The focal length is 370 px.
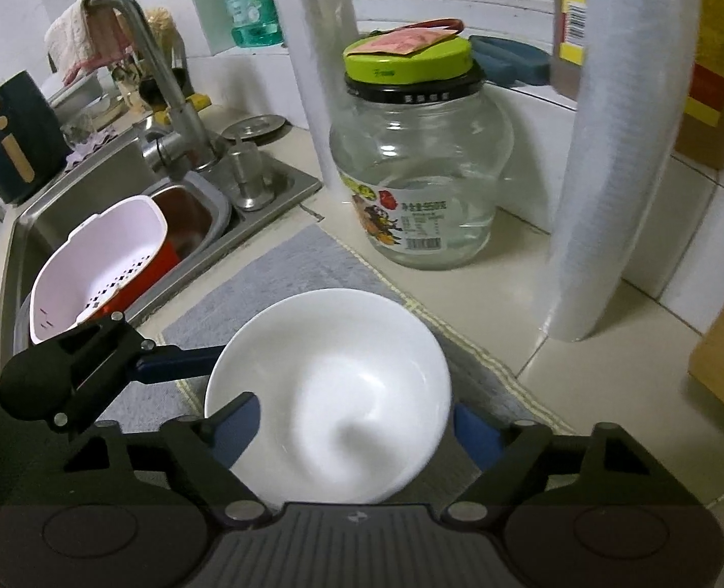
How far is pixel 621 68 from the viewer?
0.304 ft

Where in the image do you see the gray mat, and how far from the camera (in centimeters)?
(289, 270), 28.1 centimeters

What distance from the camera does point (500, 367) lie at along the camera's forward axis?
20.5 cm

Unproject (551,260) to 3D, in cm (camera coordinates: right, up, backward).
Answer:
(10.4, 2.0, -19.0)

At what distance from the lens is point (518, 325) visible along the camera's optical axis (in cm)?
22.4

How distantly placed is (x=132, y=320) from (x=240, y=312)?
10.4 cm

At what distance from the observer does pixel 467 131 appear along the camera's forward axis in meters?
0.188

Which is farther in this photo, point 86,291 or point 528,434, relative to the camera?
point 86,291

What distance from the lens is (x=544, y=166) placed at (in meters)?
0.234

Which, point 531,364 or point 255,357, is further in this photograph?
point 531,364

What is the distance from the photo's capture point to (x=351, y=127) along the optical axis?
208 mm

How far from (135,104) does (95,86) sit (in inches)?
14.73

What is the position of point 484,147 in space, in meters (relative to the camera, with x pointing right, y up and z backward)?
(0.069, 0.083, -0.195)

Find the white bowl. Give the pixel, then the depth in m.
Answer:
[330, 397], 0.178 m

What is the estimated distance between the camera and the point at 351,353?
0.617ft

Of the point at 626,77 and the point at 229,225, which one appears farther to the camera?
the point at 229,225

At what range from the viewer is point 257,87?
46.3 centimetres

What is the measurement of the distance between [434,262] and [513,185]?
94mm

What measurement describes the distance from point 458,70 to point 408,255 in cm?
12.5
